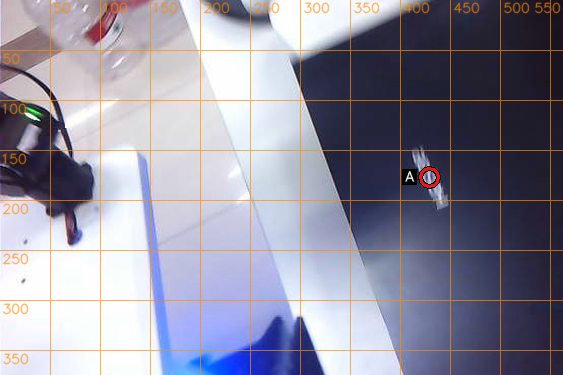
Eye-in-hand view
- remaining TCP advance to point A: 23 cm
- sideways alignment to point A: right by 8 cm
